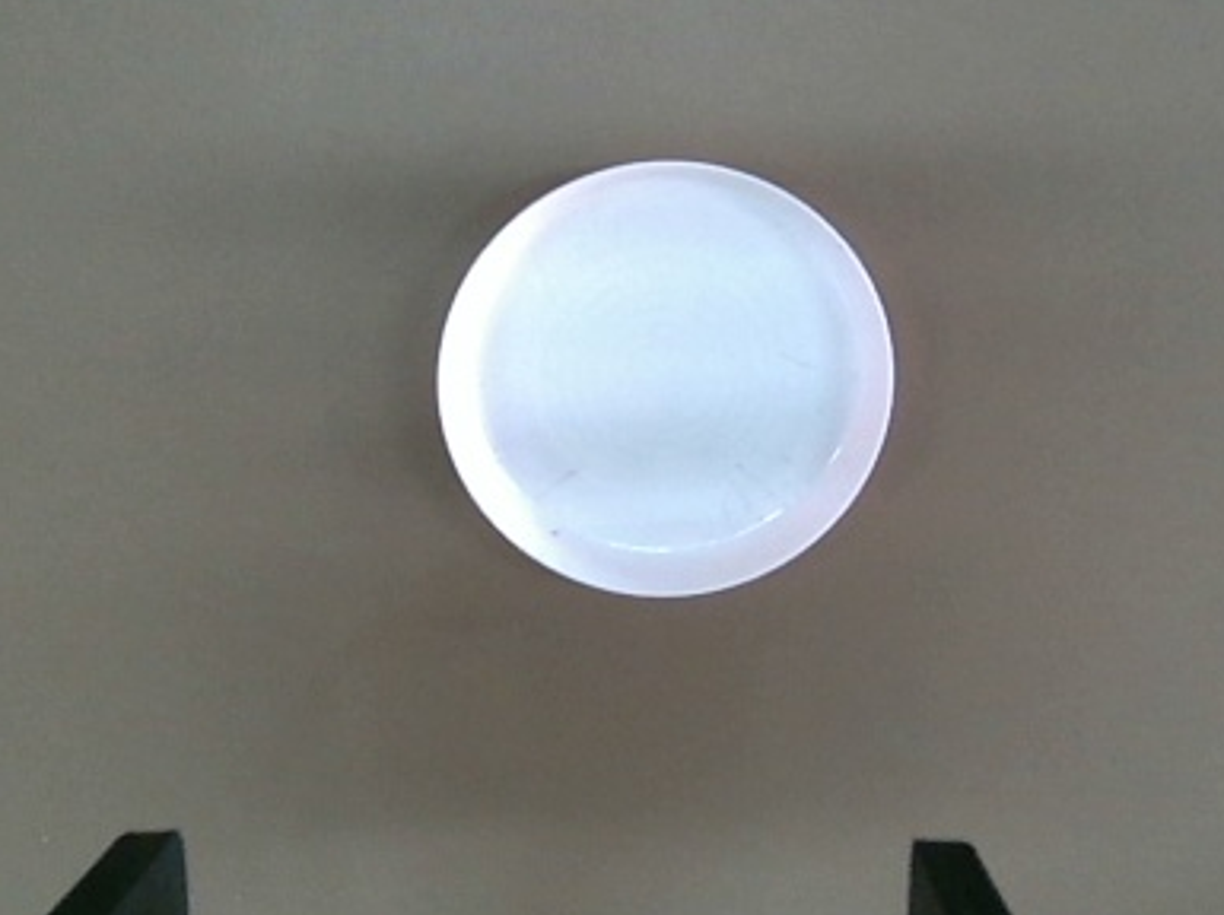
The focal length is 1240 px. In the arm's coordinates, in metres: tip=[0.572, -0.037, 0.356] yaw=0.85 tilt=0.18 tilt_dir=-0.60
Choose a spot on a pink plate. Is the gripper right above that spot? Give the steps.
Pink plate: at (666, 379)
Going straight down, the gripper lands at: (584, 312)
Offset right in the image ≈ 0.034 m
Offset up in the image ≈ -0.029 m
Image right, in the arm's axes = (cos(yaw), sin(yaw)) = (cos(0.85), sin(0.85)) = (0.660, 0.751)
Image up, in the arm's axes = (-sin(yaw), cos(yaw)) = (-0.751, 0.660)
Move = offset right · image right + offset up · image up = 0.034 · (0.660, 0.751) + (-0.029) · (-0.751, 0.660) = (0.044, 0.006) m
Goal = tip + move = (0.572, -0.037) + (0.044, 0.006) = (0.616, -0.031) m
Distance to move = √(0.044² + 0.006²) = 0.044 m
Lined up (within 0.02 m)? 0.044 ≥ 0.02, so no
